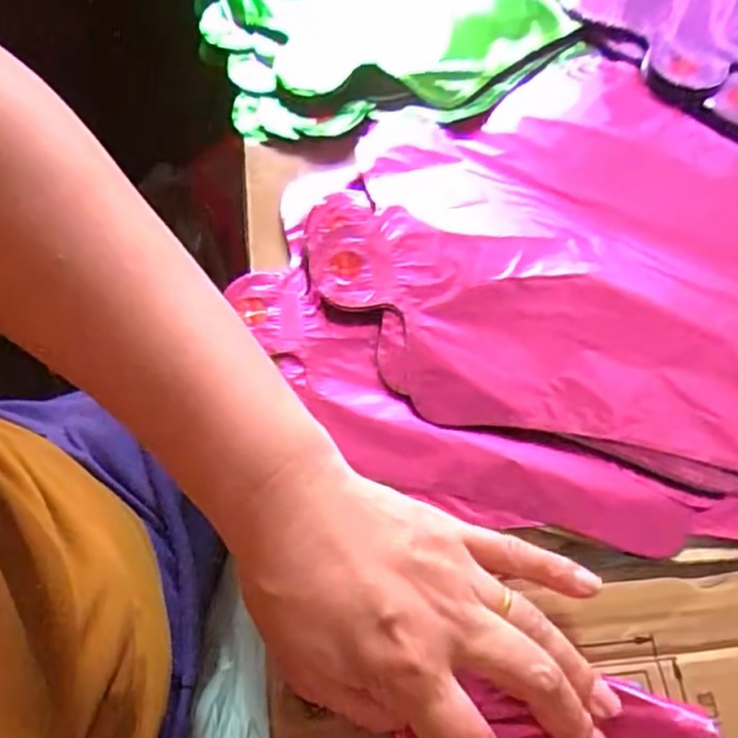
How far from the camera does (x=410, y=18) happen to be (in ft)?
1.46

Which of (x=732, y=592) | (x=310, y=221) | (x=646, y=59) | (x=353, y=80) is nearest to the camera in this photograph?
(x=732, y=592)

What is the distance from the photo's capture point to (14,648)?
0.791 feet

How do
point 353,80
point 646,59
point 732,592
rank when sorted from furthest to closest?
1. point 646,59
2. point 353,80
3. point 732,592

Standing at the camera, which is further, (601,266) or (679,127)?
(679,127)

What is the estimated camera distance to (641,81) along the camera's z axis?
1.341ft

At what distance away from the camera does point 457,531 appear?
25.8 cm

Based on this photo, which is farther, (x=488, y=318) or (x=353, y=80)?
(x=353, y=80)

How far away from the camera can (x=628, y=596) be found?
0.28 m

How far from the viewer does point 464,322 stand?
0.31 m

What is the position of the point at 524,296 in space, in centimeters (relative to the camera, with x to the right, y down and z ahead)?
(7.2, -3.4, 32.2)

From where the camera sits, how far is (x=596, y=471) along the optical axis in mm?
295

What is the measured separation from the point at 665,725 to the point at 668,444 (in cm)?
11.4

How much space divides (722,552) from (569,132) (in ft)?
0.75

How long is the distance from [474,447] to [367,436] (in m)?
0.05

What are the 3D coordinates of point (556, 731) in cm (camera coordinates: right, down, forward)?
(6.7, 13.2, 23.7)

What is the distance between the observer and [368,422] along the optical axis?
0.29 metres

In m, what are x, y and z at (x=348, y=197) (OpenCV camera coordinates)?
(-0.012, -0.086, 0.337)

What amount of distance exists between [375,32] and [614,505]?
1.095 feet

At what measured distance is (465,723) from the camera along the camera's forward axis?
0.22m

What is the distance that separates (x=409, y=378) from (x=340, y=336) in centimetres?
3.8

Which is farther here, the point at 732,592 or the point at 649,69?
the point at 649,69

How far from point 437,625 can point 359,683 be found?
3.3cm
